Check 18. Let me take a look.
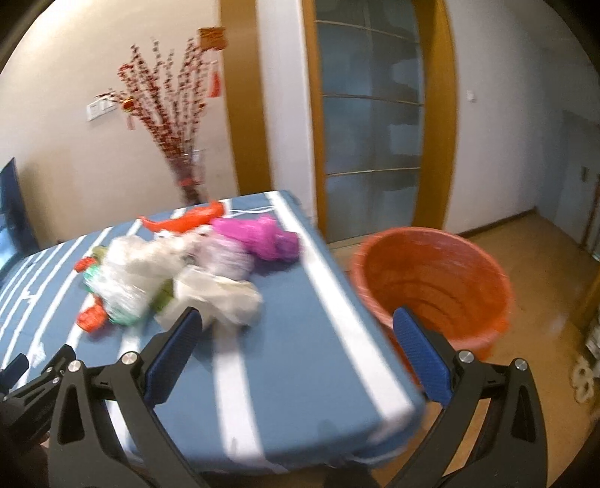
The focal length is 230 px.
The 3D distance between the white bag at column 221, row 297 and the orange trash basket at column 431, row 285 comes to forty-three centimetres.
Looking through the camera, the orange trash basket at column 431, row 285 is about forty-four centimetres away.
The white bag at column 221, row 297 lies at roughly twenty-one centimetres from the camera.
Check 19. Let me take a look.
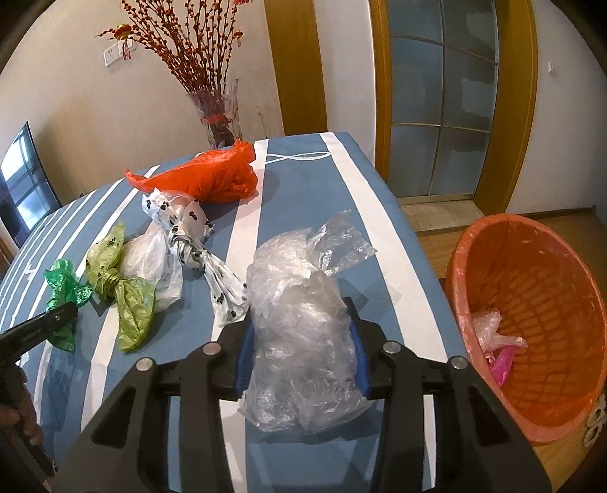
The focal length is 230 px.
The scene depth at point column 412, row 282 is seventeen centimetres.
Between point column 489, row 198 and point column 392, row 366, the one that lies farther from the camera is point column 489, row 198.
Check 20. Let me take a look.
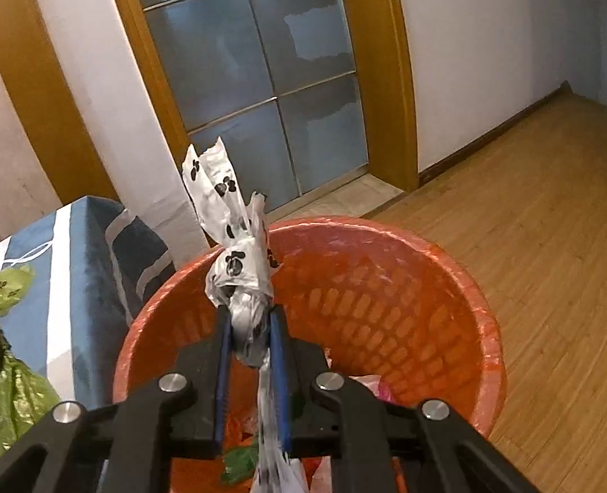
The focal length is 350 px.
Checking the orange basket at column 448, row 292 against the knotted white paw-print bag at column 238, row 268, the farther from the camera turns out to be the orange basket.
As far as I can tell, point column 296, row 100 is one hundred forty-one centimetres from the camera.
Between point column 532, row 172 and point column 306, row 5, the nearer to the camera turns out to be point column 306, row 5.
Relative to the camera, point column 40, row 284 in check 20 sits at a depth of thirty-one centimetres.
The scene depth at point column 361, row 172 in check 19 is thirty centimetres.
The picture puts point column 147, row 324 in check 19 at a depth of fifteen centimetres.
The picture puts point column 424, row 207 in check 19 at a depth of one hundred forty centimetres.
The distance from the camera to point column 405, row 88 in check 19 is ninety-one centimetres.
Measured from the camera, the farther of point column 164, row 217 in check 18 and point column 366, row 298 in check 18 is point column 164, row 217 in check 18.
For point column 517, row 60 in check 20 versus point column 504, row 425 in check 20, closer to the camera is point column 504, row 425 in check 20.
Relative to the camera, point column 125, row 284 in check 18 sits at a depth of twenty-two centimetres.
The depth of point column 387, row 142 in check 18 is one hundred thirty-eight centimetres.
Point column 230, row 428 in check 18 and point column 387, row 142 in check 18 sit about one hundred sixty-five centimetres from each other.
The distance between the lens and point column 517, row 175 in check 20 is one hundred sixty-one centimetres.
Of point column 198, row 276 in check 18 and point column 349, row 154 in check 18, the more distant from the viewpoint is point column 349, row 154 in check 18.
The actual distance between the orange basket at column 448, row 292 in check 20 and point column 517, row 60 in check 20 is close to two hundred forty-four centimetres.
